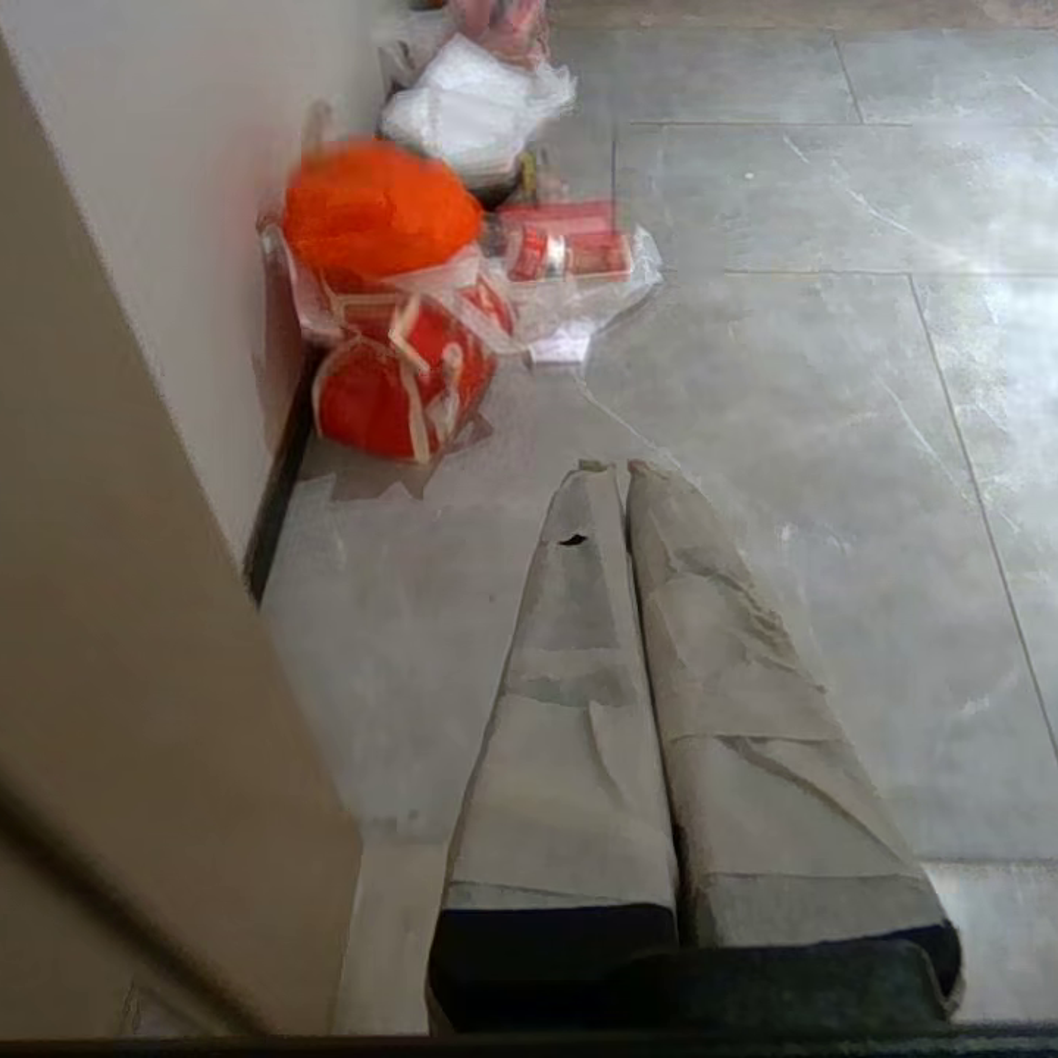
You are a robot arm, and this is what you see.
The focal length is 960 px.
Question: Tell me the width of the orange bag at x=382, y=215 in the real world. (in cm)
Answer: 19 centimeters

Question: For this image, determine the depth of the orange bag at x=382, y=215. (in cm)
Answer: 89 centimeters

